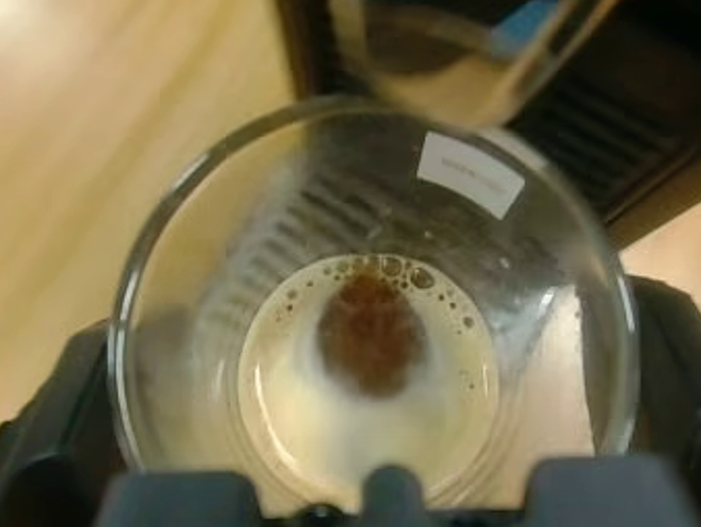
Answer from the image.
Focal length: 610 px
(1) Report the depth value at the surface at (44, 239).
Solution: About 0.199 metres.
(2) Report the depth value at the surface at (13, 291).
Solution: About 0.194 metres.
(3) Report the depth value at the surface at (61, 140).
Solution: About 0.208 metres.
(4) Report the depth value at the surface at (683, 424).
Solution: About 0.086 metres.
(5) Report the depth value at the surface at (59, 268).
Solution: About 0.197 metres.
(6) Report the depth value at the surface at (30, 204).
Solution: About 0.202 metres.
